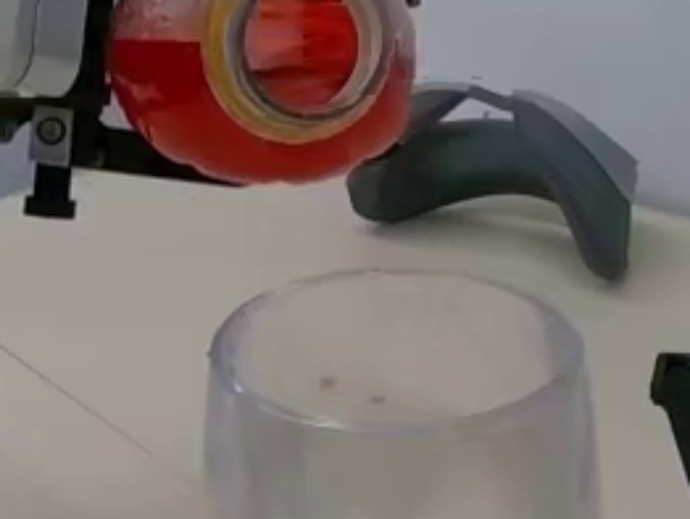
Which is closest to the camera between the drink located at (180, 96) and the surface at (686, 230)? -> The drink located at (180, 96)
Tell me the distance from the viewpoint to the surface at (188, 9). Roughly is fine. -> 18cm
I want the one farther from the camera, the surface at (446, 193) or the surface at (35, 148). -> The surface at (446, 193)
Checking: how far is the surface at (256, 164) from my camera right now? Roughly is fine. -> 19cm
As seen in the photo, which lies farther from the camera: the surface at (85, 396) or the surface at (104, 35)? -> The surface at (85, 396)
